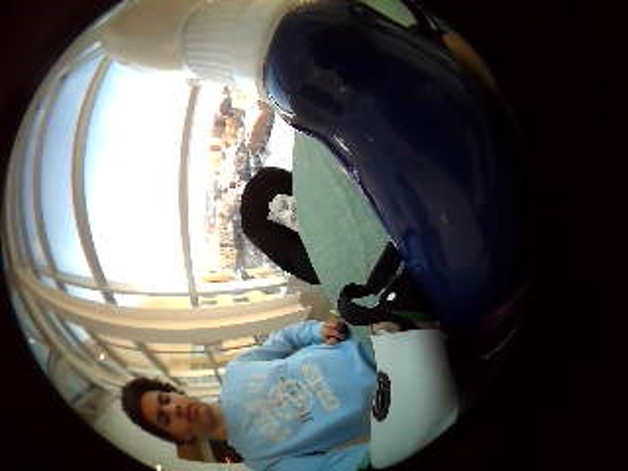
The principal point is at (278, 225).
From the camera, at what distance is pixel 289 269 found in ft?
2.456

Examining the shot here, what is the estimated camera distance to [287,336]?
55.6cm

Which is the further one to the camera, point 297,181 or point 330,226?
point 297,181

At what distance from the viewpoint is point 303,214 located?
1.502 ft

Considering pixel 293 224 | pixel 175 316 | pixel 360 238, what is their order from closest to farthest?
pixel 360 238
pixel 293 224
pixel 175 316

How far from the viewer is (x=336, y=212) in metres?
0.333

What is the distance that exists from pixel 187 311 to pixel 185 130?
5.569 ft

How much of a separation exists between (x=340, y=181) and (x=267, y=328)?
155.3 centimetres

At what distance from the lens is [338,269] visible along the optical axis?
32.5cm

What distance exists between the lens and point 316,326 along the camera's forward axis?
47.8cm

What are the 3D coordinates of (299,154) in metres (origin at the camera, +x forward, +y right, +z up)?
(0.473, 0.069, 0.236)

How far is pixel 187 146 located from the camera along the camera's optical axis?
109.7 cm

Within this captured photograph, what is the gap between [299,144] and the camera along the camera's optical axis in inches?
18.69

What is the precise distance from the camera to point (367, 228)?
26.0cm

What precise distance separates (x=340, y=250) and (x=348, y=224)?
61 millimetres

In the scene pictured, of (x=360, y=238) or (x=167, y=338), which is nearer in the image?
(x=360, y=238)

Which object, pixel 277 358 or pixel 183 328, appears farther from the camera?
pixel 183 328

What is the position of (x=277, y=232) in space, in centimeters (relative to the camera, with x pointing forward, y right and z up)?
(78.7, -0.4, -3.8)

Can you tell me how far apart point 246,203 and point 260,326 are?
1221 millimetres

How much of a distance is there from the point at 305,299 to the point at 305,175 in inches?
63.36

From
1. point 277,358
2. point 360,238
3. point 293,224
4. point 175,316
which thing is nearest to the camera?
point 360,238

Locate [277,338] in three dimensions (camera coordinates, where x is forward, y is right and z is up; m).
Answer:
(0.562, -0.003, -0.494)

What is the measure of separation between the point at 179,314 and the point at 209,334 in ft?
1.214
